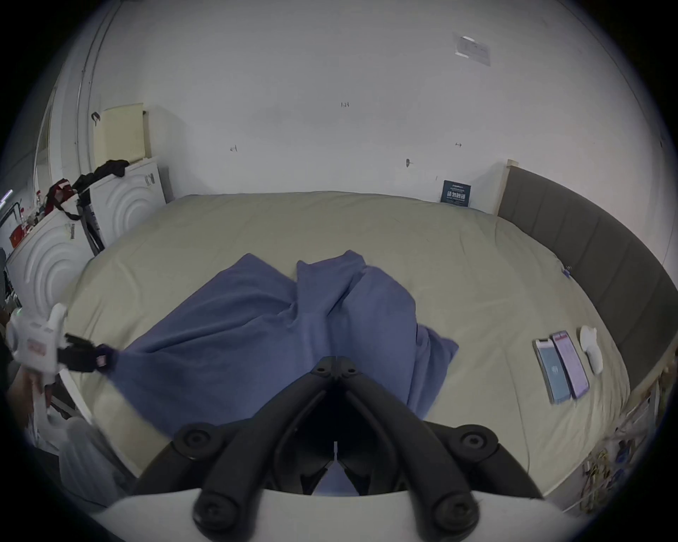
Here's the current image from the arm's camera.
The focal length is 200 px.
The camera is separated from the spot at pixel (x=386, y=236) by 557 millimetres.
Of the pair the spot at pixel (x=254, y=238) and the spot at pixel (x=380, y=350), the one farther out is the spot at pixel (x=254, y=238).
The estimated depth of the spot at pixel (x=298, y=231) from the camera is 565 millimetres.
